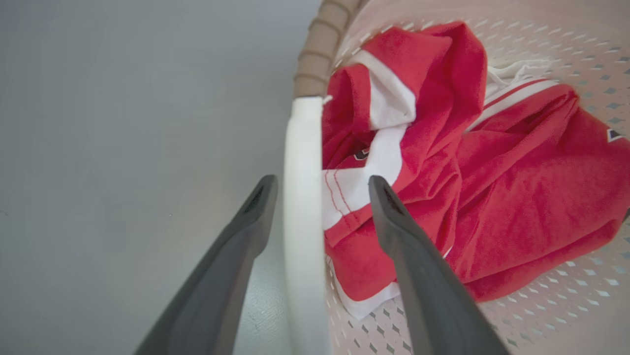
**I'd like to know which is nearer the camera: point [379, 71] or point [82, 170].**
point [379, 71]

**Camera distance of point [562, 30] in millimetres? Just the number.**
145

**Determine the distance from point [379, 71] to point [538, 317]. Give it in millimetres. Just the number.**
218

